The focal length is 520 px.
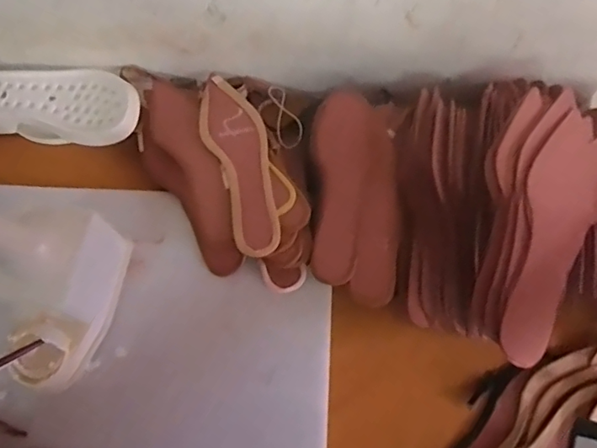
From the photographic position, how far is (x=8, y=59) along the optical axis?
2.272 feet

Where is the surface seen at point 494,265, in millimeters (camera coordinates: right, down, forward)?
(205, 44, 552)

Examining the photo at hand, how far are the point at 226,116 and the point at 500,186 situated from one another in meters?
0.342

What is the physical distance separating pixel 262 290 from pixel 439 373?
22.5cm

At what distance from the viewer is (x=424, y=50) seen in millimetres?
661

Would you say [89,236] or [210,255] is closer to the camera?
[89,236]

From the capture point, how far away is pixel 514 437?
0.566 meters

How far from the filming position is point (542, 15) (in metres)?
0.593

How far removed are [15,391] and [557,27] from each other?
2.456ft

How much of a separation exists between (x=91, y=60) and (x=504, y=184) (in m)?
0.543

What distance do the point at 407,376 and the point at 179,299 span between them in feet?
0.926

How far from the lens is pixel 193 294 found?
62.8 centimetres

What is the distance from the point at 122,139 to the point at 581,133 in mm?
549

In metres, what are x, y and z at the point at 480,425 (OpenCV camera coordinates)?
(0.199, 0.221, 0.578)

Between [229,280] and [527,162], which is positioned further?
[229,280]

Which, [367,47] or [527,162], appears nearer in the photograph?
[527,162]

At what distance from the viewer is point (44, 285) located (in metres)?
0.518

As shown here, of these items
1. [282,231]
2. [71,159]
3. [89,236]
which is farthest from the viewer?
[71,159]

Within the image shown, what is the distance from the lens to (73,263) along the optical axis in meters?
0.539

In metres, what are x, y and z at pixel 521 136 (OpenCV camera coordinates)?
(0.244, -0.095, 0.578)

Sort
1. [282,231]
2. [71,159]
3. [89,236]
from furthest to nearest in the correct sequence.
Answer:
1. [71,159]
2. [282,231]
3. [89,236]

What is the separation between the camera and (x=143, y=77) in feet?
2.338

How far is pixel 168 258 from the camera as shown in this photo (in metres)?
0.642
